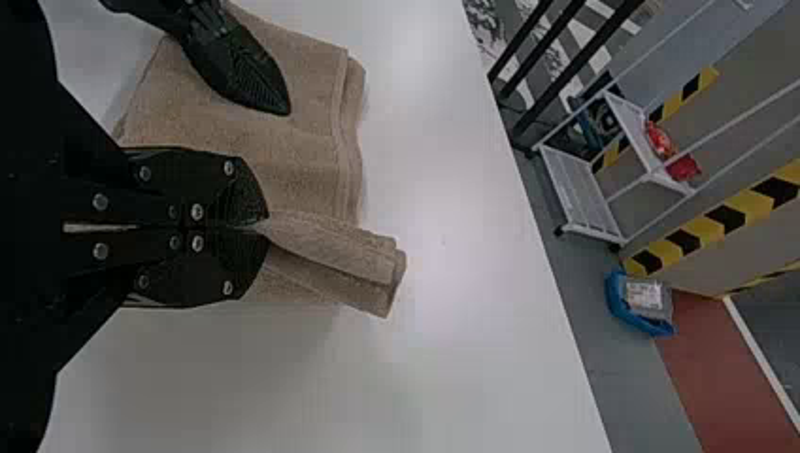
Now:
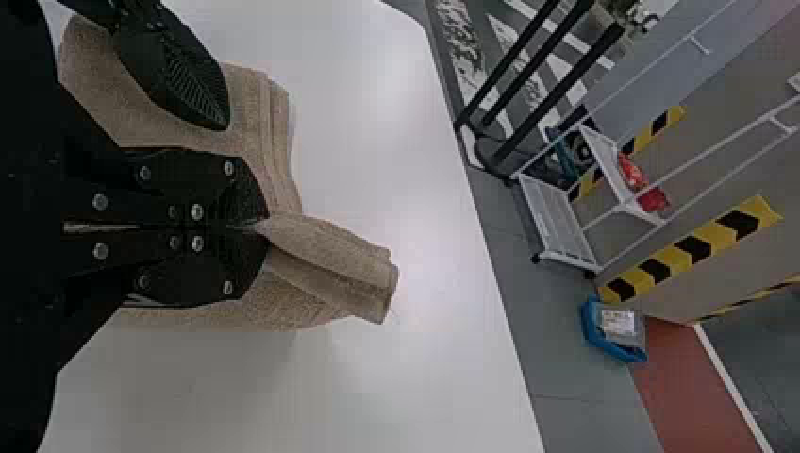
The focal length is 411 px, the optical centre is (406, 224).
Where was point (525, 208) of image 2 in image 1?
[547, 181]
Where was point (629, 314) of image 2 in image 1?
[655, 286]
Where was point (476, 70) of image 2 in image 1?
[495, 39]
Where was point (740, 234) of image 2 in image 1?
[777, 203]
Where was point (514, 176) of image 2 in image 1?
[535, 148]
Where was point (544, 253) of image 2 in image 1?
[567, 226]
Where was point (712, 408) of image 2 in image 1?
[741, 381]
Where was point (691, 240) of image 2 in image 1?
[723, 210]
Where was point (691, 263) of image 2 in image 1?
[723, 233]
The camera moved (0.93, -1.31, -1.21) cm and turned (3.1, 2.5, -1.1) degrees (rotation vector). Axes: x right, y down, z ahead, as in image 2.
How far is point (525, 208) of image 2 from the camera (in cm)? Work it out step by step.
Match in image 1: (547, 181)
Lens distortion: small
With the camera's turn undone = (547, 181) rotated by (-3.1, -2.5, 1.1) degrees = (527, 206)
Disparity in x = 527 − 525 = 2 px, too small to triangulate
Depth by eye ≈ 226.1 cm
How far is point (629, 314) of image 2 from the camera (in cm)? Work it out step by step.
Match in image 1: (655, 286)
Lens distortion: small
With the camera's turn undone = (655, 286) rotated by (-3.1, -2.5, 1.1) degrees = (632, 312)
Disparity in x = 632 − 629 = 3 px, too small to triangulate
Depth by eye ≈ 184.1 cm
